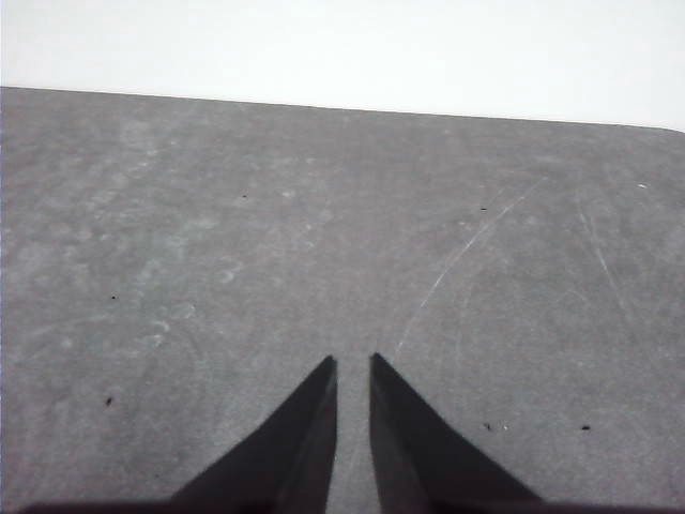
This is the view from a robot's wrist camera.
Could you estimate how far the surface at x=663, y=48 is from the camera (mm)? 653 mm
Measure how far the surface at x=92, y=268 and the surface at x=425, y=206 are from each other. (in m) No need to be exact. 0.29 m
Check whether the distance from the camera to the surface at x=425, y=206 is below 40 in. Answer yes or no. Yes
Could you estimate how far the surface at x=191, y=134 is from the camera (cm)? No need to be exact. 57 cm
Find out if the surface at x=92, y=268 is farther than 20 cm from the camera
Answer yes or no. Yes
